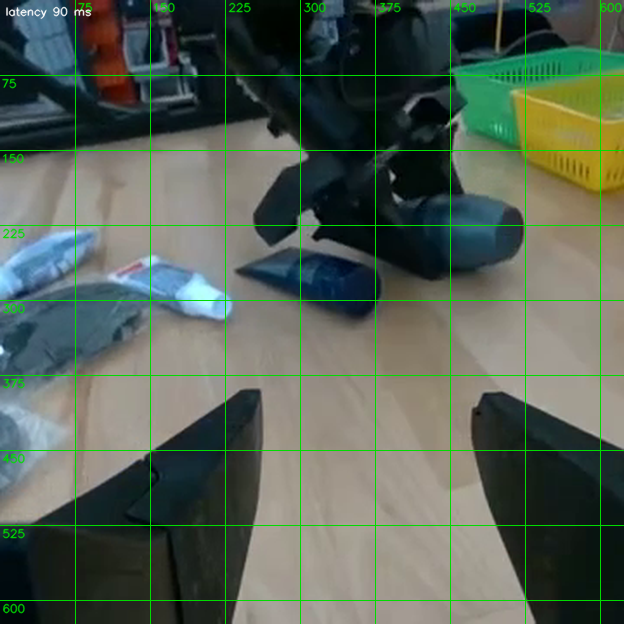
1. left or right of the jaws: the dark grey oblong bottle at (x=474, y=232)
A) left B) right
B
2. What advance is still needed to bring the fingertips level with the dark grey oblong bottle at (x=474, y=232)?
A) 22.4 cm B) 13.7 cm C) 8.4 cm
A
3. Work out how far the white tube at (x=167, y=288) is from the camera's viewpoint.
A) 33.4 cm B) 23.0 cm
A
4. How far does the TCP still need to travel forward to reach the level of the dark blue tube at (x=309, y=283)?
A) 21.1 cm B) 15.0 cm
A
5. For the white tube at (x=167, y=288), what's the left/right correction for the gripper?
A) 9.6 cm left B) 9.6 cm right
A
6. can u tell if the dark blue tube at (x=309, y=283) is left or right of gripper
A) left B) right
A
